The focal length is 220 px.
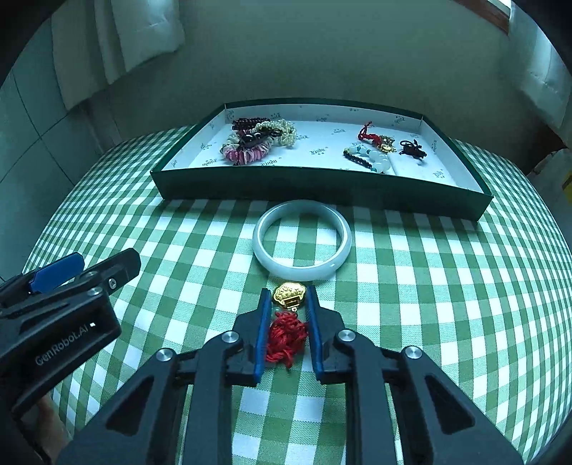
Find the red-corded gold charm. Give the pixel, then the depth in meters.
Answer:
(289, 315), 0.114 meters

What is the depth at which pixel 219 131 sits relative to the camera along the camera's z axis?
0.296m

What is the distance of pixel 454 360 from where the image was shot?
92 millimetres

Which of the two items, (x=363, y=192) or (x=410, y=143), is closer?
(x=363, y=192)

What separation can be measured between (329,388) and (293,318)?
0.144ft

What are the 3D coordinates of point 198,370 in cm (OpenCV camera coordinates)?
(-2.9, 4.1, 5.7)

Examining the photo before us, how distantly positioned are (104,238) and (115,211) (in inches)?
1.65

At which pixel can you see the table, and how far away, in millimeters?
(429,286), 127 millimeters

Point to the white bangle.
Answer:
(302, 240)

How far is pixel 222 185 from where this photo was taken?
0.176 metres

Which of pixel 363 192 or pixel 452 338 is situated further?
pixel 363 192

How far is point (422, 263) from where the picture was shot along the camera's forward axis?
5.48 inches

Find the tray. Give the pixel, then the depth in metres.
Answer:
[322,186], 0.166 metres

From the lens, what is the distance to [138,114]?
0.462 m

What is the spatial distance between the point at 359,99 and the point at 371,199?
389mm

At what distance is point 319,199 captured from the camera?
0.178 metres

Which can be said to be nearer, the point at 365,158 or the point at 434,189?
the point at 434,189

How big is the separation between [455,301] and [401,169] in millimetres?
148

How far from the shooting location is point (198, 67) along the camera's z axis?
1.205 feet

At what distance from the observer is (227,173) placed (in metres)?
0.165

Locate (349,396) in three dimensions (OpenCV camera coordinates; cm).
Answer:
(1.9, 4.9, 5.4)
